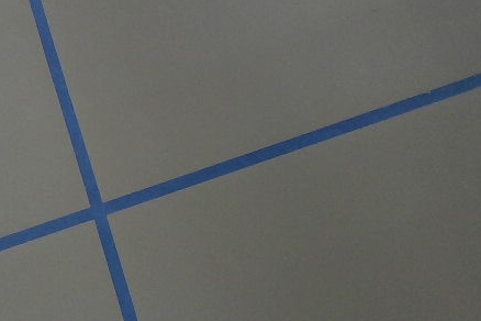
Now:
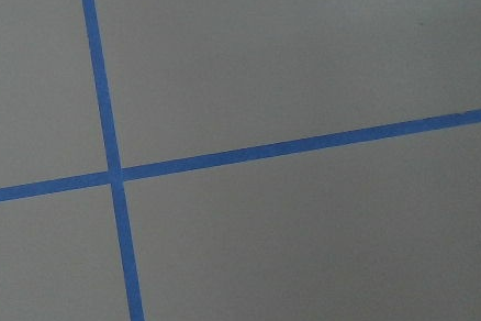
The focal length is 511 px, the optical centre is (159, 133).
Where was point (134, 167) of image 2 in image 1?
[115, 200]
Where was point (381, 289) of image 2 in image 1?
[377, 283]
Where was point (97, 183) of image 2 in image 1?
[81, 220]
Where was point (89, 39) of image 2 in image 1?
[54, 82]
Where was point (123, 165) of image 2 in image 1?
[104, 199]
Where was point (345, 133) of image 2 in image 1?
[316, 132]
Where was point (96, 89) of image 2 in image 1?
[67, 130]
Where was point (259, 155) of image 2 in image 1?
[234, 168]
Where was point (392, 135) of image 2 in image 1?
[364, 126]
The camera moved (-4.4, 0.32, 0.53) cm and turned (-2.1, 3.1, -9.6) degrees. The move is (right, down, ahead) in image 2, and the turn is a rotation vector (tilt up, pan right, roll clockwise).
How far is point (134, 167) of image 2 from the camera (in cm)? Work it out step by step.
Same point in image 1: (115, 200)
Lens distortion: small
With the camera's turn undone = (115, 200) rotated by (2.1, -3.1, 9.6) degrees = (78, 171)
Disparity in x = 78 - 134 = -56 px
Pixels from centre = 78 - 159 = -81 px
Depth = (focal length · move right - pixels from centre · move ahead) / disparity = (511 · (-4.4) - (-81) · 0.53) / (-56) = (-2248.4 - (-42.93)) / (-56) = -2205.47 / (-56) = 39.4 cm
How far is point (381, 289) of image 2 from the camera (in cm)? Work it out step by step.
Same point in image 1: (377, 283)
Lens distortion: small
With the camera's turn undone = (377, 283) rotated by (2.1, -3.1, 9.6) degrees = (318, 291)
Disparity in x = 318 - 381 = -63 px
Pixels from centre = 318 - 159 = 159 px
Depth = (focal length · move right - pixels from centre · move ahead) / disparity = (511 · (-4.4) - 159 · 0.53) / (-63) = (-2248.4 - 84.27) / (-63) = -2332.67 / (-63) = 37.0 cm
